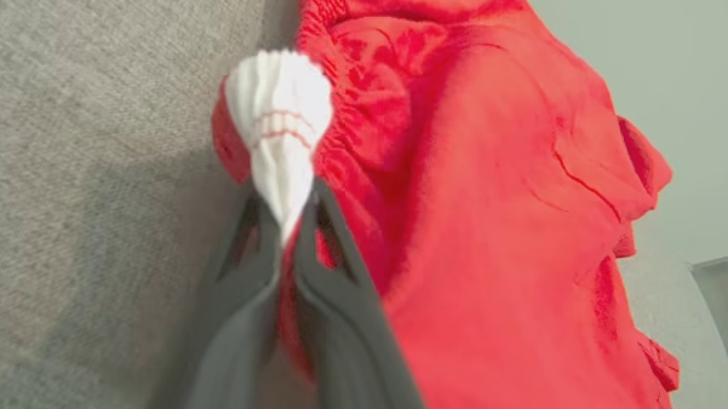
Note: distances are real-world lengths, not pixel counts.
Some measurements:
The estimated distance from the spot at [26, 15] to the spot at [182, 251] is 5.8 cm.
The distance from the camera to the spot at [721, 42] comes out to 78.9 cm.
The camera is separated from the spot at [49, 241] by 10.1 cm.
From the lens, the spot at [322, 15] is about 17.7 cm away.
